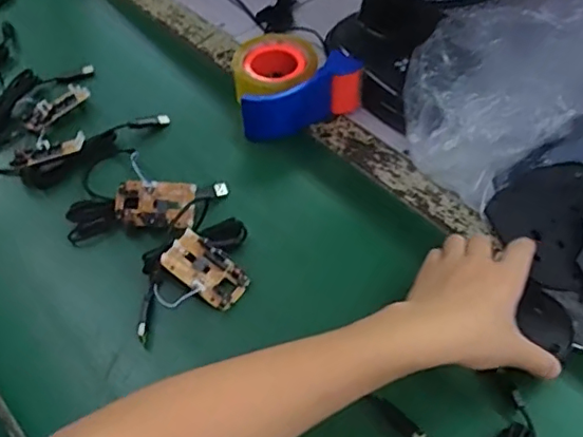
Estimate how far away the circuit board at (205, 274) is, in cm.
55.1
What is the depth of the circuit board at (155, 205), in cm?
59.3
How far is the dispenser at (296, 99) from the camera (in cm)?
69.0
